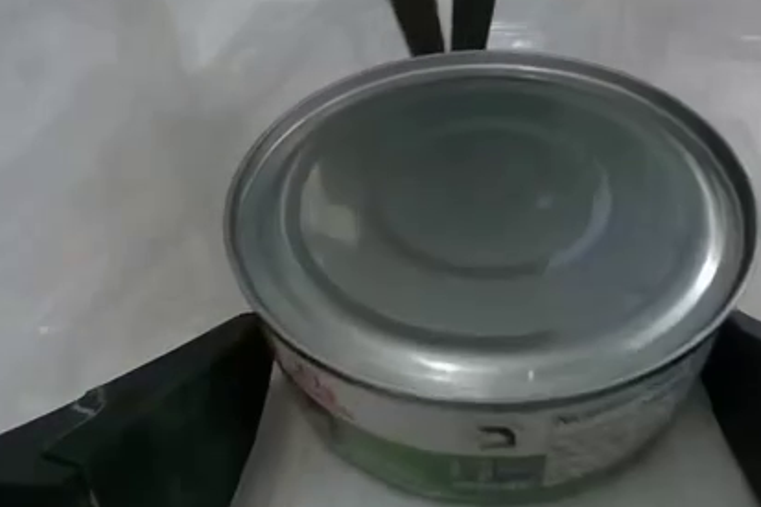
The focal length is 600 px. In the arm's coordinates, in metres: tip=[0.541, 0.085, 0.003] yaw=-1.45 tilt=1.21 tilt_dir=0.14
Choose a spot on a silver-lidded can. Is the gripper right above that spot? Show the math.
Silver-lidded can: pixel (491, 246)
Going straight down, the gripper lands at: (500, 345)
Error right in the image: about -0.002 m
Error up in the image: about -0.001 m
Image right, in the arm's axes = (cos(yaw), sin(yaw)) = (cos(-1.45), sin(-1.45)) = (0.121, -0.993)
Image up, in the arm's axes = (-sin(yaw), cos(yaw)) = (0.993, 0.121)
Move = error right * image right + error up * image up = -0.002 * (0.121, -0.993) + (-0.001) * (0.993, 0.121) = (-0.001, 0.002) m
Goal = tip + move = (0.541, 0.085) + (-0.001, 0.002) = (0.540, 0.087) m
Distance to move = sqrt((-0.001)^2 + 0.002^2) = 0.002 m
Lined up (within 0.02 m)? 0.002 < 0.02, so yes
